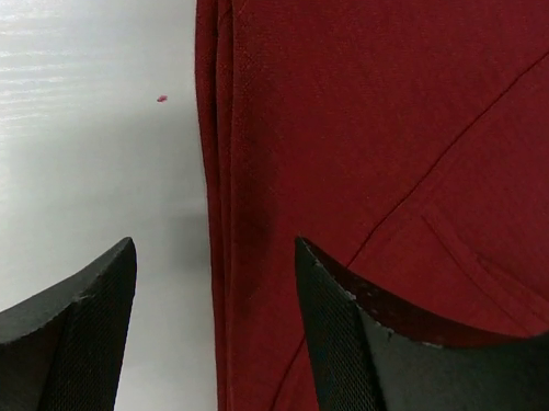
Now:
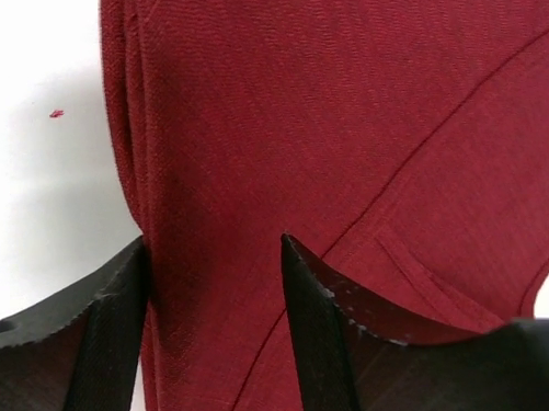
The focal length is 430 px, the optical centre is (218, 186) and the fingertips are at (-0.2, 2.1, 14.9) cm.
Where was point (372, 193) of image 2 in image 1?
[418, 173]
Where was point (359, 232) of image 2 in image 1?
[408, 209]
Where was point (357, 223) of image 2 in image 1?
[406, 199]
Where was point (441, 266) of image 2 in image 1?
[487, 250]
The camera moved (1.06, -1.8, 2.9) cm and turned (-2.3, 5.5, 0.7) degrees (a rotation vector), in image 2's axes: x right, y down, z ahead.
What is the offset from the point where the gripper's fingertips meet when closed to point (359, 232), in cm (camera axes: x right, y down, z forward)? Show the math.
Match in image 1: (408, 209)
Lens distortion: small
Without the rotation = (408, 209) rotated by (2.3, -5.5, -0.7) degrees = (360, 189)
Parallax in y = 189 - 232 = -43 px
Pixels from centre = 189 - 186 = 3 px
Depth = (focal length · move down - pixels from centre · move ahead) / parallax = (430 · (-1.8) - 3 · 2.9) / (-43) = (-774 - 8.7) / (-43) = -782.7 / (-43) = 18.2 cm
Right of the camera = (x - centre x) · depth / focal length = (359 - 218) · 18.2 / 430 = 6.0 cm
Down from the camera = (y - centre y) · depth / focal length = (232 - 186) · 18.2 / 430 = 1.9 cm
Offset = (right, down, depth) - fingertips = (6.0, 1.9, 18.2) - (-0.2, 2.1, 14.9) = (6.2, -0.2, 3.3) cm
Between the fingers? no
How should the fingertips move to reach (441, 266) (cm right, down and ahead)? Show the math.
Match in image 1: (487, 250)
Lens distortion: small
Without the rotation = (487, 250) rotated by (2.3, -5.5, -0.7) degrees = (432, 227)
Parallax in y = 227 - 266 = -39 px
Pixels from centre = 227 - 186 = 41 px
Depth = (focal length · move down - pixels from centre · move ahead) / parallax = (430 · (-1.8) - 41 · 2.9) / (-39) = (-774 - 118.9) / (-39) = -892.9 / (-39) = 22.9 cm
Right of the camera = (x - centre x) · depth / focal length = (441 - 218) · 22.9 / 430 = 11.9 cm
Down from the camera = (y - centre y) · depth / focal length = (266 - 186) · 22.9 / 430 = 4.3 cm
Offset = (right, down, depth) - fingertips = (11.9, 4.3, 22.9) - (-0.2, 2.1, 14.9) = (12.1, 2.2, 8.0) cm
Between the fingers? no
